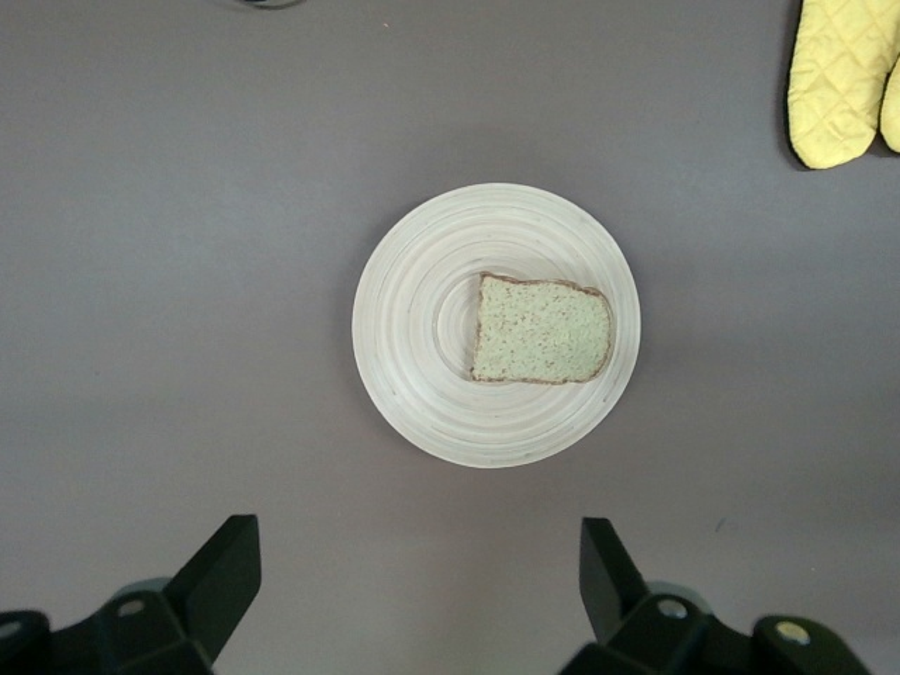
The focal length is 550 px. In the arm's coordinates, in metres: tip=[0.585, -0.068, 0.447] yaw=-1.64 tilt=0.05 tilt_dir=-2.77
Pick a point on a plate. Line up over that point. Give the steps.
Plate: at (415, 324)
Where the gripper would land: (435, 345)
Offset right in the picture: about -0.021 m
Offset up in the picture: about 0.025 m
Picture right, in the arm's axes = (cos(yaw), sin(yaw)) = (cos(-1.64), sin(-1.64)) = (-0.069, -0.998)
Picture up, in the arm's axes = (-sin(yaw), cos(yaw)) = (0.998, -0.069)
Move = offset right * picture right + offset up * picture up = -0.021 * (-0.069, -0.998) + 0.025 * (0.998, -0.069) = (0.026, 0.019) m
New position = tip + move = (0.585, -0.068) + (0.026, 0.019) = (0.611, -0.049) m
Distance to move = sqrt(0.026^2 + 0.019^2) = 0.032 m
Lined up before moving (within 0.02 m)? 0.032 >= 0.02, so no
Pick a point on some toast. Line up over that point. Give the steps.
Toast: at (542, 331)
Where the gripper would land: (435, 345)
Offset right in the picture: about 0.113 m
Offset up in the picture: about 0.016 m
Picture right, in the arm's axes = (cos(yaw), sin(yaw)) = (cos(-1.64), sin(-1.64)) = (-0.069, -0.998)
Picture up, in the arm's axes = (-sin(yaw), cos(yaw)) = (0.998, -0.069)
Move = offset right * picture right + offset up * picture up = 0.113 * (-0.069, -0.998) + 0.016 * (0.998, -0.069) = (0.008, -0.114) m
New position = tip + move = (0.585, -0.068) + (0.008, -0.114) = (0.593, -0.182) m
Distance to move = sqrt(0.008^2 + (-0.114)^2) = 0.114 m
Lined up before moving (within 0.02 m)? 0.114 >= 0.02, so no
